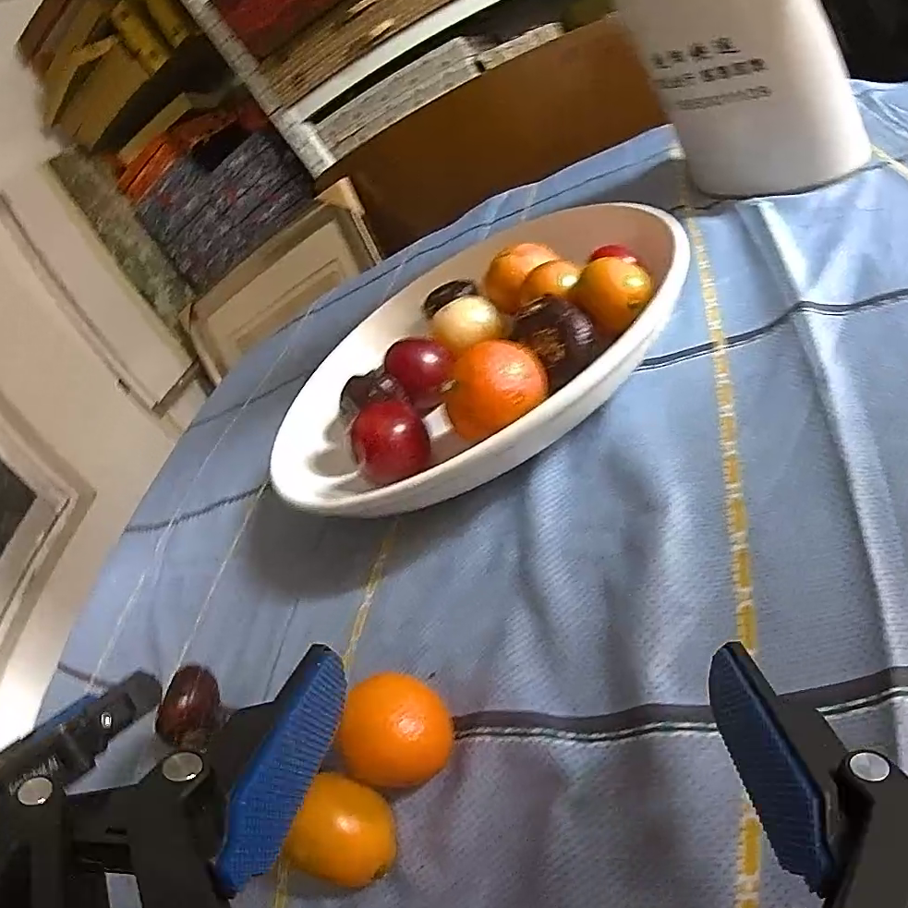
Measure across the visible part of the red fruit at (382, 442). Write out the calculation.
Physical size: about 3.5 cm
Opposite edges: (352, 453), (426, 428)
Apparent size = sqrt((426 - 352)^2 + (453 - 428)^2) = 78 px
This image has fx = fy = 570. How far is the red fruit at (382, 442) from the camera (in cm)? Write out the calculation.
Depth = focal length * physical size / apparent size = 570 * 3.5 / 78 = 25.6 cm
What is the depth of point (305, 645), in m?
0.241
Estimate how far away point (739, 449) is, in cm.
19.4
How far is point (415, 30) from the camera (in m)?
0.839
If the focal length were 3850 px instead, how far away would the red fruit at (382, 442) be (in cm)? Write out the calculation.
Depth = focal length * physical size / apparent size = 3850 * 3.5 / 78 = 172.8 cm
